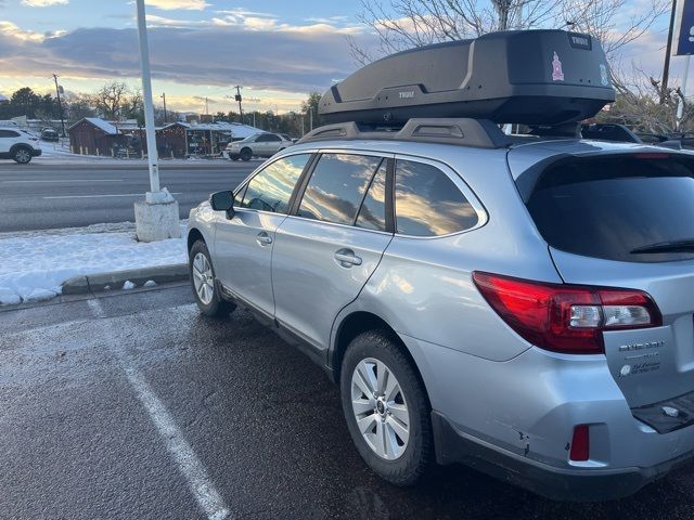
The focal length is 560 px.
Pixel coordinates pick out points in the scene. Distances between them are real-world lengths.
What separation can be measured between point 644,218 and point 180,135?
58385 mm

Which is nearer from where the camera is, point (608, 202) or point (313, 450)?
point (608, 202)

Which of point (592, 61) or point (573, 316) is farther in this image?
point (592, 61)

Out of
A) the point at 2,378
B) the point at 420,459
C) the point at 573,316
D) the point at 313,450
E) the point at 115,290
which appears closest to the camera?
the point at 573,316

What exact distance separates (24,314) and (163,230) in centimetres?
299

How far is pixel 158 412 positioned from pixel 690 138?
7123 millimetres

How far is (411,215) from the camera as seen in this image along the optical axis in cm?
279

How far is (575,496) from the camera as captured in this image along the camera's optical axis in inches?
85.0

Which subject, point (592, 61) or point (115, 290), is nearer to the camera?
point (592, 61)

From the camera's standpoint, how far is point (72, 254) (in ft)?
24.3

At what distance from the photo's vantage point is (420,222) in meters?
2.73

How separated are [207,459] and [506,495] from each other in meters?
1.60

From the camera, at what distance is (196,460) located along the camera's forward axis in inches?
122

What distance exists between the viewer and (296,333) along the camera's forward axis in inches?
143

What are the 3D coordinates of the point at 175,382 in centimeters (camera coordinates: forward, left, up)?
(404, 124, -89)

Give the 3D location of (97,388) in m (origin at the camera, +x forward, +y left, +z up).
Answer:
(3.96, 1.76, -0.91)

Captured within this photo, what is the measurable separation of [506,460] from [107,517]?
185 centimetres

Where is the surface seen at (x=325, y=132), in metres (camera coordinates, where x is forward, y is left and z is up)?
(3.77, 0.14, 0.86)

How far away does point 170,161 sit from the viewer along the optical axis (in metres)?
37.2

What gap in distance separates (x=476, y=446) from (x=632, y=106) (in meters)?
11.0

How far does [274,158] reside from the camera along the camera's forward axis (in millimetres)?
4301

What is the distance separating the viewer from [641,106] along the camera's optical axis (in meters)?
11.3

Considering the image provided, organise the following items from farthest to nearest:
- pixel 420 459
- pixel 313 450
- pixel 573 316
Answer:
1. pixel 313 450
2. pixel 420 459
3. pixel 573 316
